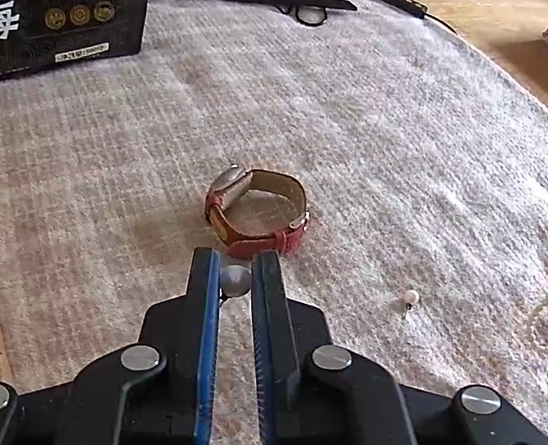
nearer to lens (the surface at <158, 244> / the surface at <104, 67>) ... The surface at <158, 244>
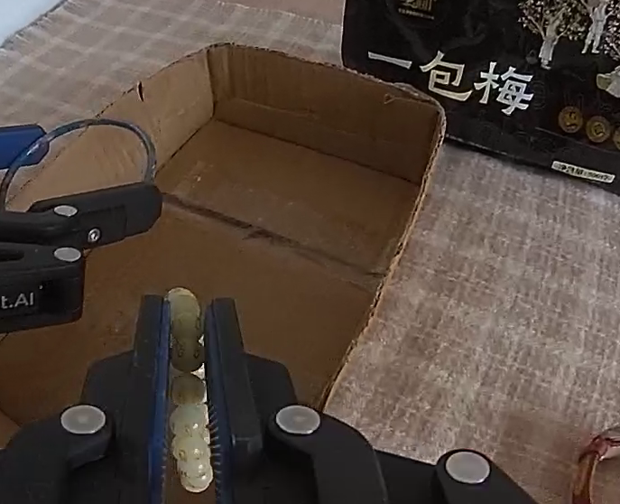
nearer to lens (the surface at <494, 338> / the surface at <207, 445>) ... The surface at <207, 445>
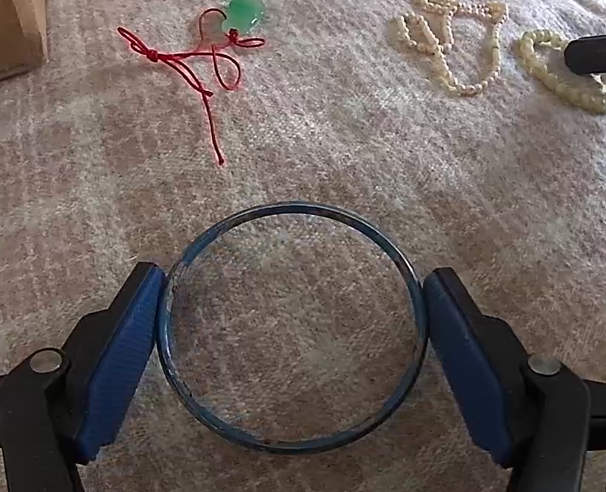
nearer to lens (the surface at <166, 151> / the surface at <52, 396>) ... The surface at <52, 396>
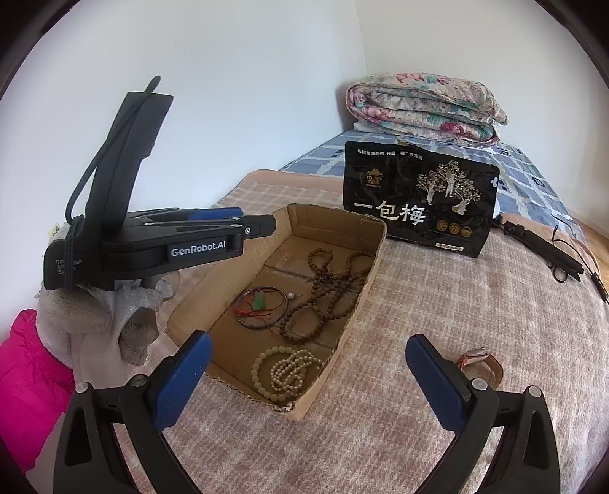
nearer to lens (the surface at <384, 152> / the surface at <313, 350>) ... The surface at <313, 350>
